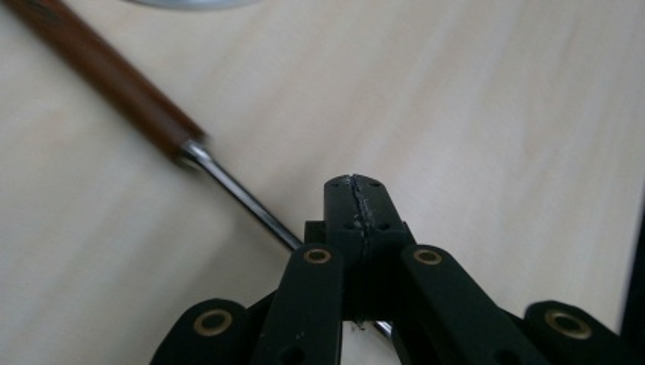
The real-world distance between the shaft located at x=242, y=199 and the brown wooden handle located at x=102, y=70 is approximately 3.1 in.
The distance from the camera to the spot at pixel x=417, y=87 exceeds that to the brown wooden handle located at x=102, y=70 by 1.4 in.
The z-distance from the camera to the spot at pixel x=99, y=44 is 5.4 in.
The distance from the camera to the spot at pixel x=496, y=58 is 7.4 in.
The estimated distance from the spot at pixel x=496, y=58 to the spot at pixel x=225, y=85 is 6.0 in.
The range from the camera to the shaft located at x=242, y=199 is 5.3 in.
